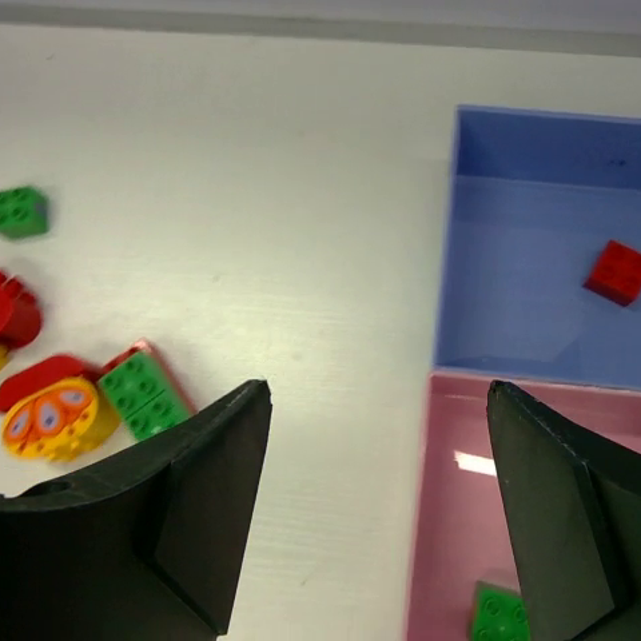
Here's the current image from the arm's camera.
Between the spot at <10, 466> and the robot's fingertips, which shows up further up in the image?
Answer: the robot's fingertips
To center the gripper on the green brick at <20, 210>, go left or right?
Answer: left
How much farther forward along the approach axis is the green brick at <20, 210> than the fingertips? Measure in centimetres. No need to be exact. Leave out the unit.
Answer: 22
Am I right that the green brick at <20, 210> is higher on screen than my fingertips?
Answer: yes
